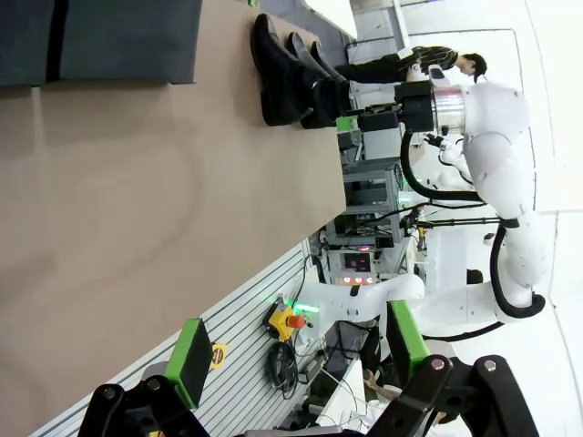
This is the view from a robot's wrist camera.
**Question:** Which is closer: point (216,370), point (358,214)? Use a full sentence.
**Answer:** Depth-wise, of point (216,370) and point (358,214), the nearer is point (216,370).

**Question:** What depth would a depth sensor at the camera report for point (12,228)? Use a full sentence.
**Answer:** The distance from the camera to point (12,228) comes out to 27.1 centimetres.

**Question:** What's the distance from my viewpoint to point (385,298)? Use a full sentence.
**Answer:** The photo places point (385,298) at a depth of 93.5 centimetres.

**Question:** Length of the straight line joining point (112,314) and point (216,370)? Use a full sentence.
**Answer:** In the real scene, point (112,314) and point (216,370) are separated by 43.5 centimetres, point to point.

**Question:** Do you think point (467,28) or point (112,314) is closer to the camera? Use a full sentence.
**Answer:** Of point (467,28) and point (112,314), nearest the camera position is point (112,314).

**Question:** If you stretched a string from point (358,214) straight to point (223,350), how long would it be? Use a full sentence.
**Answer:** The actual distance between point (358,214) and point (223,350) is close to 230.1 centimetres.

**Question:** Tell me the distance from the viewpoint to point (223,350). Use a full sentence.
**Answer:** Measured from the camera, point (223,350) is 73.9 centimetres away.

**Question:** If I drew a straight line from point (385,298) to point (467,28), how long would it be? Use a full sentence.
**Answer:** As the crow flies, point (385,298) to point (467,28) is 354.9 centimetres.

